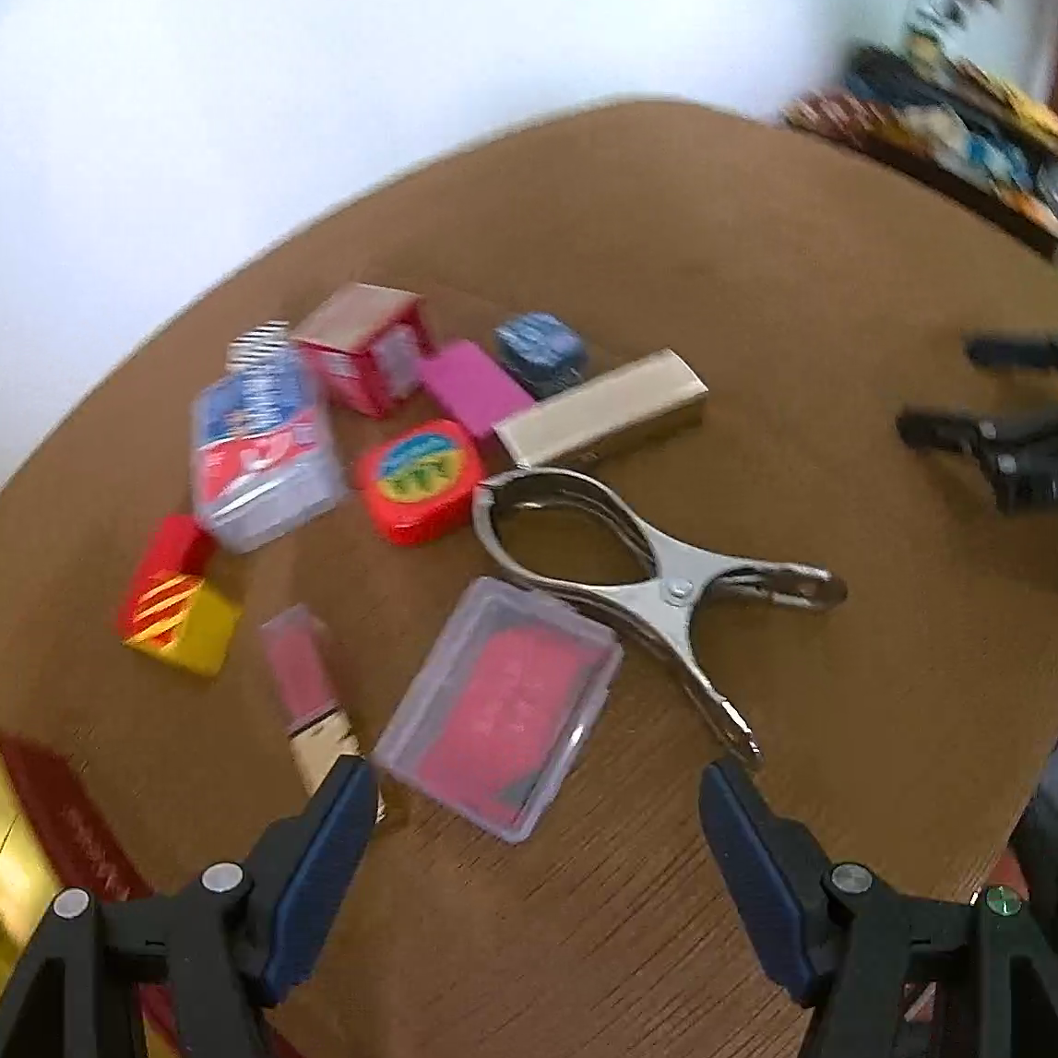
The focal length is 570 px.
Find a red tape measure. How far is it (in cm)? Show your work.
Pixel: (421, 480)
Endpoints: (366, 508), (482, 458)
Apparent size = sqrt((482 - 366)**2 + (508 - 458)**2) = 126 px
Actual size ~ 4.7 cm
Depth = focal length * actual size / apparent size = 570 * 4.7 / 126 = 21.3 cm
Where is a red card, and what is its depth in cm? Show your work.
Pixel: (508, 699)
Endpoints: (461, 805), (553, 630)
Apparent size = sqrt((553 - 461)**2 + (805 - 630)**2) = 198 px
Actual size ~ 6.1 cm
Depth = focal length * actual size / apparent size = 570 * 6.1 / 198 = 17.6 cm
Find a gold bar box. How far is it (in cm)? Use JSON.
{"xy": [605, 410], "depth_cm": 19.9}
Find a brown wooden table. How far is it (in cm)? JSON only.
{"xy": [823, 360], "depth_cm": 23.2}
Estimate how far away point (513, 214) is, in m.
0.316
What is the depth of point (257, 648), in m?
0.202
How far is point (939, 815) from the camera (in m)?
0.147
